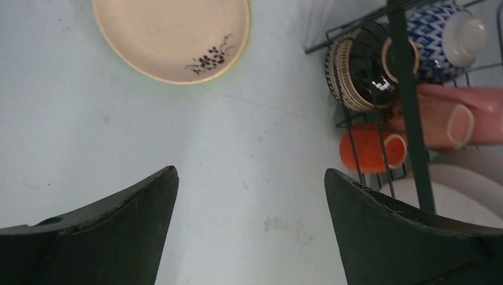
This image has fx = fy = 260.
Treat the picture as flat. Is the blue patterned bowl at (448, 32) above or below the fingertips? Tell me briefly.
In the picture, the blue patterned bowl at (448, 32) is above the fingertips.
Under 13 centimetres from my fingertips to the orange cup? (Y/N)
N
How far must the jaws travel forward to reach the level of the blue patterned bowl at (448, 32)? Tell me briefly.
About 22.5 centimetres, forward only.
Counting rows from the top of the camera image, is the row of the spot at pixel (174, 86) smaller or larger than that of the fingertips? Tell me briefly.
The row number is smaller for the spot at pixel (174, 86).
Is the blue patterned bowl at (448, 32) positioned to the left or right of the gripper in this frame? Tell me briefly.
I'm going with right.
